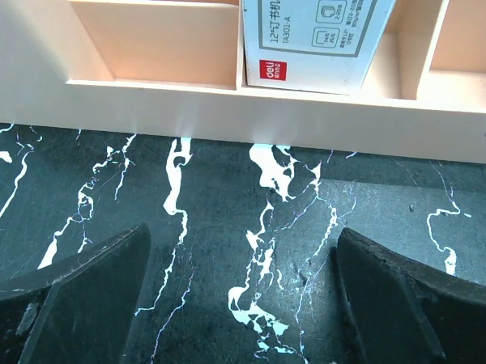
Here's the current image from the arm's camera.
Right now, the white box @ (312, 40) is 9.0 cm from the gripper tips.
